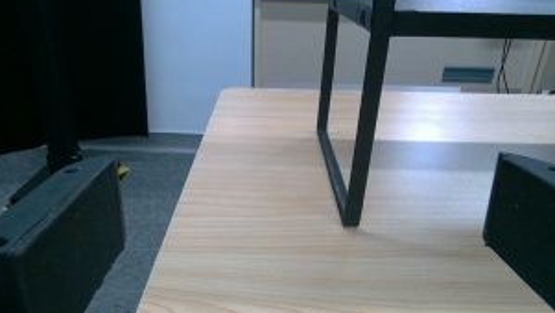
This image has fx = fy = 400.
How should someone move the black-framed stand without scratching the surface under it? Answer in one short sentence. Lift it straight up with both hands rather than dragging it.
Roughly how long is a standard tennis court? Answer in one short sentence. A standard tennis court is about 23.8 metres long.
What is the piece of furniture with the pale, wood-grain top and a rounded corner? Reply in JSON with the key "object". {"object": "table"}
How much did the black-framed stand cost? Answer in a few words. Can't tell from the photo.
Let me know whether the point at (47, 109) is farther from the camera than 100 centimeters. yes
